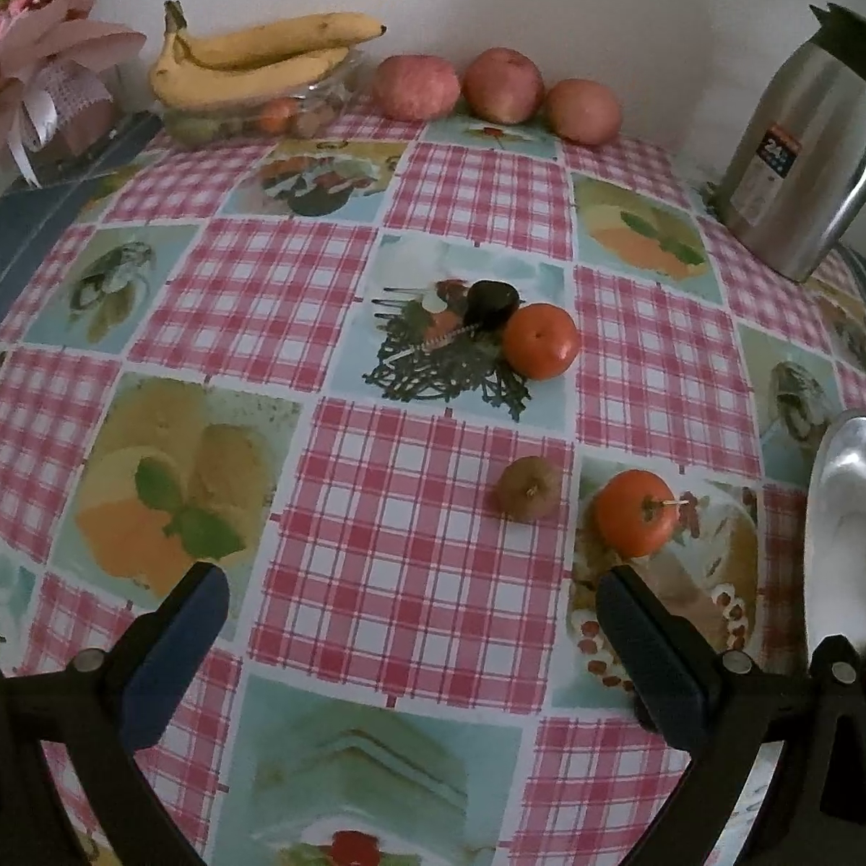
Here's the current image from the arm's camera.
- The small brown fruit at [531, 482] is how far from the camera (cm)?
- 16.8 centimetres or so.
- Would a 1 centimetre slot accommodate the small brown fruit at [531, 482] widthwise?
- no
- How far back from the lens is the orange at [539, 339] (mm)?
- It's 192 millimetres away.
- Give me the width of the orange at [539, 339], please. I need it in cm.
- Just about 3.5 centimetres.
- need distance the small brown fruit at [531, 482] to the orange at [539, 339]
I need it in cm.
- Roughly 6.7 centimetres.
